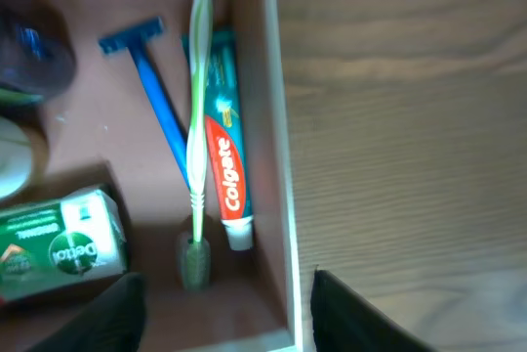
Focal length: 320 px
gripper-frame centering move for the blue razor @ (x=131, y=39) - 0.06 m left, 0.06 m up
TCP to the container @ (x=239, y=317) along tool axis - 0.05 m
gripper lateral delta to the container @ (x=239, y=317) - 0.01 m right
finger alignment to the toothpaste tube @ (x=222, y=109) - 0.00 m right, 0.02 m up
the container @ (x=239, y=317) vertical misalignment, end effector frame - 0.08 m down
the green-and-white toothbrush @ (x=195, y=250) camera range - 0.21 m
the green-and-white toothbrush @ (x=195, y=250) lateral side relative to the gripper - left
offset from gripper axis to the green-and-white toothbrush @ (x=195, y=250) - 0.02 m left, 0.07 m down
